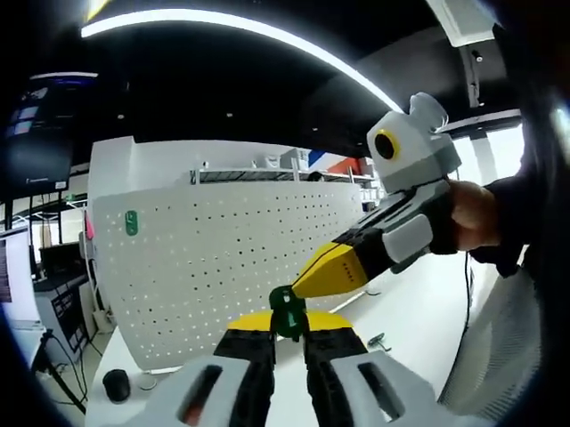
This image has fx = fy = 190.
Could you estimate how far the small loose hook at (378, 341) is from the camera? Measure in m. Tell me briefly.
Looks like 0.298m.
how far between the small loose hook at (378, 341) and the green tag at (130, 222)
Measure in m. Tell me briefly.
Close to 0.530m.
Let me know whether the green tag at (130, 222) is farther from the camera than 0.2m. Write 1 for yes and 0 for no.
1
Would you say pixel (414, 197) is behind the white perforated mounting plate at (223, 266), depth-wise, from the camera's view? Write 1 for yes and 0 for no.
0
Can you tell if the white table at (419, 312) is more than 0.2m away from the camera? Write 1 for yes and 0 for no.
1
Estimate depth: pixel (264, 69). Measure in m. Tell me briefly.
Around 1.751m.
What depth does the camera see pixel (428, 194) at? Measure in m. Tell me briefly.
Estimated at 0.095m.
So how far is the white table at (419, 312) from the white perforated mounting plate at (223, 266)? Measure in m. Tell me briefly.
Just about 0.481m.
